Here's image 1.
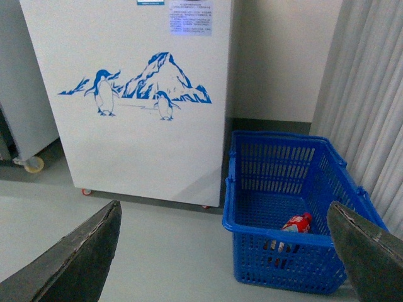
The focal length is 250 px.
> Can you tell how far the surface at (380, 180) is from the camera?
0.598 meters.
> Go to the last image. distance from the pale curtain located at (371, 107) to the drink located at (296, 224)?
0.382 meters.
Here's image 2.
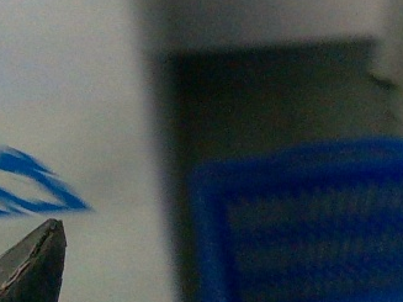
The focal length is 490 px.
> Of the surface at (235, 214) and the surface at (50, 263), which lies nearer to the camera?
The surface at (50, 263).
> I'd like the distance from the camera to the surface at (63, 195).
0.303 meters.
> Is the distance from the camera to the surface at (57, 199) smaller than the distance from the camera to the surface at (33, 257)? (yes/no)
No.
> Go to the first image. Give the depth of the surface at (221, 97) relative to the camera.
0.635 meters.
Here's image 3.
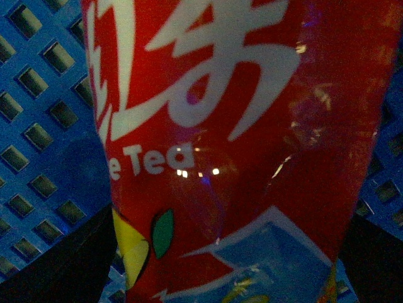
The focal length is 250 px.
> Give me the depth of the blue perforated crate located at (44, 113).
0.090 meters.
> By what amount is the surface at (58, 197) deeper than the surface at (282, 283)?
0.036 meters.
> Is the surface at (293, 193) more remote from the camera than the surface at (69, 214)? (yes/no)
No.
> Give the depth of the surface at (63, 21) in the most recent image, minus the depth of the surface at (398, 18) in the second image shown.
-0.886 meters.
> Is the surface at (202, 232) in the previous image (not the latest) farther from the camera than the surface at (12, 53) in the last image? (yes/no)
Yes.
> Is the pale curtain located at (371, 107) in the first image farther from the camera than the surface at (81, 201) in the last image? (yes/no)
Yes.
